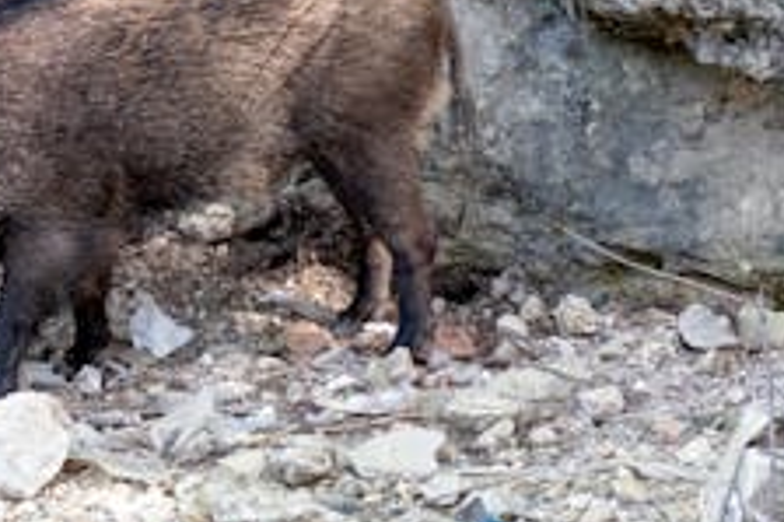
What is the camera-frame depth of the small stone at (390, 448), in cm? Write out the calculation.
Edge pixels: (350, 448), (442, 454)
Real span across the line of sight: about 22.2 cm
Span in the image = sqrt((442 - 350)^2 + (454 - 448)^2) = 92 px
Focal length: about 2520 px
Distance = focal length * real span / span in the image = 2520 * 22.2 / 92 = 608.1 cm
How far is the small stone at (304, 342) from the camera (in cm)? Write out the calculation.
Edge pixels: (278, 341), (336, 341)
Real span across the line of sight: about 16.4 cm
Span in the image = 336 - 278 = 58 px
Distance = focal length * real span / span in the image = 2520 * 16.4 / 58 = 712.6 cm
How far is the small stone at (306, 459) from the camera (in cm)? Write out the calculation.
Edge pixels: (266, 462), (338, 462)
Real span across the line of sight: about 16.8 cm
Span in the image = 338 - 266 = 72 px
Distance = focal length * real span / span in the image = 2520 * 16.8 / 72 = 588.0 cm
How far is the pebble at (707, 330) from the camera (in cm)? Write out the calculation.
Edge pixels: (675, 328), (734, 328)
Real span across the line of sight: about 16.3 cm
Span in the image = 734 - 675 = 59 px
Distance = focal length * real span / span in the image = 2520 * 16.3 / 59 = 696.2 cm
